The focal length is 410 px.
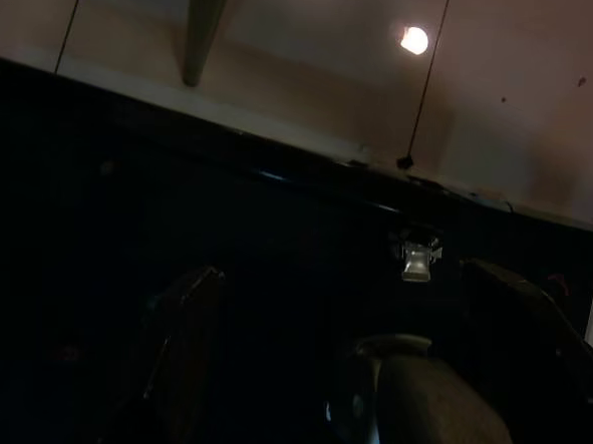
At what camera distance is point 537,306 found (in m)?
0.083

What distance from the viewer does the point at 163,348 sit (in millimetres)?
77

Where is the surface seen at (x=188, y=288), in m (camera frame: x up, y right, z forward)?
(-0.015, -0.025, 0.095)

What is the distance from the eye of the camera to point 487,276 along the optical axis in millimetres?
100

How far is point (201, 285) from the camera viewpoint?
100 millimetres

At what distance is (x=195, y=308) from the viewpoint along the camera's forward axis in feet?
0.310

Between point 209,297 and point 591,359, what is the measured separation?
0.268 ft

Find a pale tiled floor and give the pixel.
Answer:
(309, 54)

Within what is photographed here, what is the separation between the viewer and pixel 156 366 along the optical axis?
74 millimetres

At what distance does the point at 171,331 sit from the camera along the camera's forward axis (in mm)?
81

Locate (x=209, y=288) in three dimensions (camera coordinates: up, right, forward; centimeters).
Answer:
(-1.7, -2.2, 10.6)

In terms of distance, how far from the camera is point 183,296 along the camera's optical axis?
0.092 metres
